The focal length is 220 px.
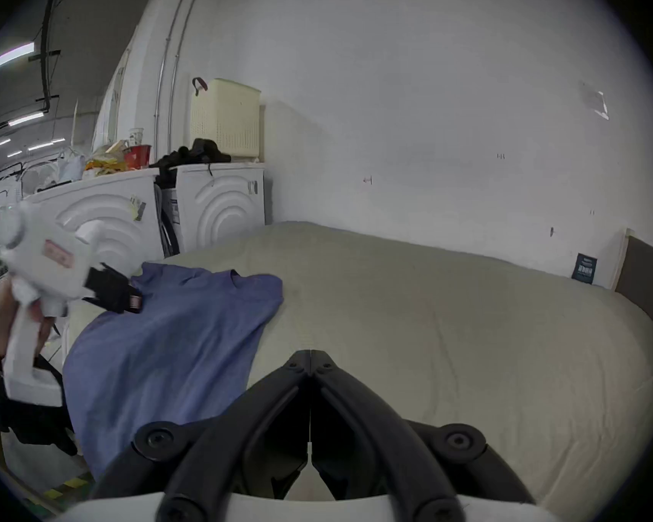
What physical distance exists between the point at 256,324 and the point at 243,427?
13.27 inches

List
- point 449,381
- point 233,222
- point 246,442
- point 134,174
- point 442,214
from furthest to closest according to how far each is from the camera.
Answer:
1. point 233,222
2. point 442,214
3. point 134,174
4. point 449,381
5. point 246,442

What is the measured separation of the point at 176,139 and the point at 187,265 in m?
1.416

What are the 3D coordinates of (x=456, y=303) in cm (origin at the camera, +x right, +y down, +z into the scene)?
(31.0, 10.1, 45.6)

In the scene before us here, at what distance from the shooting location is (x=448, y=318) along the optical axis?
402mm

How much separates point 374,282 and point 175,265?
581 millimetres

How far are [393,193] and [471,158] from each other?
0.421 meters

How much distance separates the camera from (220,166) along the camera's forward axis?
0.878 m

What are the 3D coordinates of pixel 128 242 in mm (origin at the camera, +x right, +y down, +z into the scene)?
(-711, -65, 564)

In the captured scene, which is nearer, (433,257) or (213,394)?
(213,394)

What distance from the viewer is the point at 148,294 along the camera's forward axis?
410 millimetres

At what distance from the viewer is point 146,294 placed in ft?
1.339

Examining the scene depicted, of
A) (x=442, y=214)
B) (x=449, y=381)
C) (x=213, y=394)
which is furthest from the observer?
(x=442, y=214)

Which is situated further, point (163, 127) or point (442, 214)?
point (163, 127)

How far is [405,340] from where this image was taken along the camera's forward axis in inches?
13.70

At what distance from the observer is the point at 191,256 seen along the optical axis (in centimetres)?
64.5

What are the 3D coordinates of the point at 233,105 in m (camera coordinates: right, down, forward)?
(-0.492, -0.847, 0.903)

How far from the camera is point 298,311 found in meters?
0.420

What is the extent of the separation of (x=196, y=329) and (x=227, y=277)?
0.567ft

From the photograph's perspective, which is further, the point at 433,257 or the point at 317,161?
the point at 317,161

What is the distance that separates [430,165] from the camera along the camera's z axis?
2.844 feet

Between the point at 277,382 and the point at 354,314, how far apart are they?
0.354 metres

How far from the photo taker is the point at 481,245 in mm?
856
